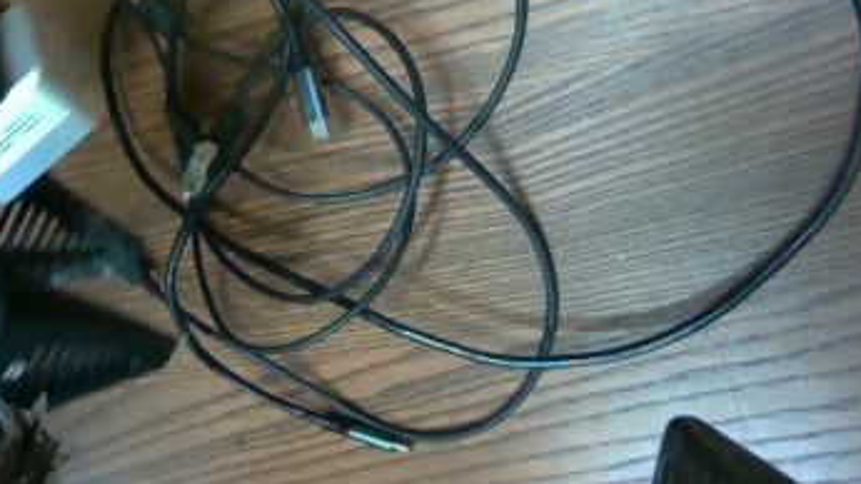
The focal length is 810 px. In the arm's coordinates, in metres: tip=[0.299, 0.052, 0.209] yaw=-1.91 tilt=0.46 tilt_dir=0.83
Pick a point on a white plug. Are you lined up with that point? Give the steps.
White plug: at (1, 133)
Where the gripper would land: (622, 116)
Offset right in the picture ≈ -0.137 m
Offset up in the picture ≈ 0.010 m, after correcting for the viewing angle (in raw pixels, the point is below the landing spot)
Picture right, in the arm's axes = (cos(yaw), sin(yaw)) = (cos(-1.91), sin(-1.91)) = (-0.333, -0.943)
Picture up, in the arm's axes = (-sin(yaw), cos(yaw)) = (0.943, -0.333)
Move = offset right × picture right + offset up × picture up = -0.137 × (-0.333, -0.943) + 0.010 × (0.943, -0.333) = (0.055, 0.126) m
Goal = tip + move = (0.299, 0.052) + (0.055, 0.126) = (0.354, 0.178) m
Distance to move = √(0.055² + 0.126²) = 0.137 m
Lined up (within 0.02 m)? 0.137 ≥ 0.02, so no
